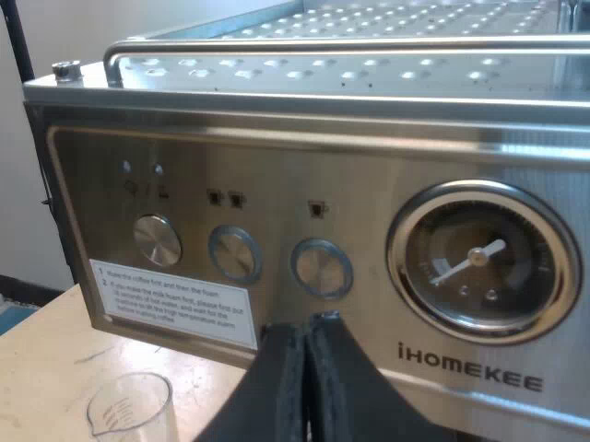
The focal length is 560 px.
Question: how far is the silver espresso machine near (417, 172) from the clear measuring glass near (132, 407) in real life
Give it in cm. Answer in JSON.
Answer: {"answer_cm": 30.5}

